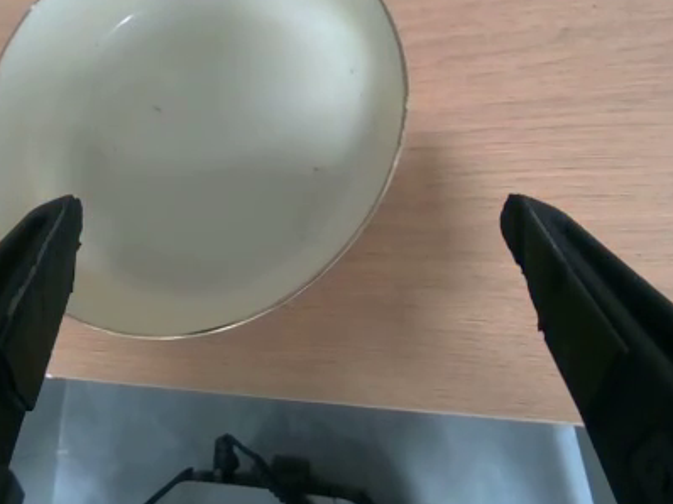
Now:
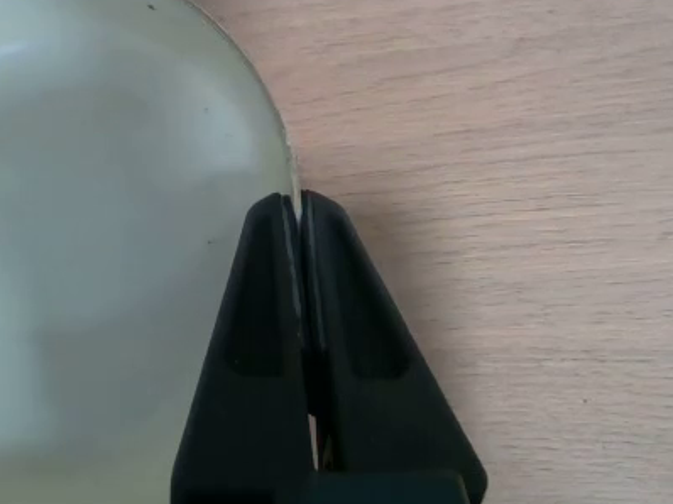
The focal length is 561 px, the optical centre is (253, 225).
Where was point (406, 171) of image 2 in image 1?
[459, 133]
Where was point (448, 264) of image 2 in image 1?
[489, 209]
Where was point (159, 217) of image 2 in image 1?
[254, 160]
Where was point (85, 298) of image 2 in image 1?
[189, 222]
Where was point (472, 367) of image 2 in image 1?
[503, 290]
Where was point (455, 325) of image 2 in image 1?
[491, 257]
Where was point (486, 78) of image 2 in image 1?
[533, 60]
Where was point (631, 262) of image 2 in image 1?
[645, 214]
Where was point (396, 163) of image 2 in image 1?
[451, 126]
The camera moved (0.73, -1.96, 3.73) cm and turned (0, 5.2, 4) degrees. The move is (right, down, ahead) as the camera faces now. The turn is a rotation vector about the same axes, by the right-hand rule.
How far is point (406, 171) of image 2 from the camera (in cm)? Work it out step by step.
Same point in image 1: (459, 133)
Lens distortion: small
Without the rotation = (459, 133) rotated by (0, -5.2, -4) degrees = (396, 124)
Shift in y = 124 - 171 = -47 px
Pixels from centre = 124 - 225 = -101 px
Depth = (focal length · move down - pixels from centre · move ahead) / shift = (561 · (-1.96) - (-101) · 3.73) / (-47) = (-1099.56 - (-376.73)) / (-47) = -722.83 / (-47) = 15.4 cm
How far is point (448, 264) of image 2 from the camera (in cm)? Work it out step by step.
Same point in image 1: (489, 209)
Lens distortion: small
Without the rotation = (489, 209) rotated by (0, -5.2, -4) degrees = (430, 195)
Shift in y = 195 - 264 = -69 px
Pixels from centre = 195 - 225 = -30 px
Depth = (focal length · move down - pixels from centre · move ahead) / shift = (561 · (-1.96) - (-30) · 3.73) / (-69) = (-1099.56 - (-111.9)) / (-69) = -987.66 / (-69) = 14.3 cm
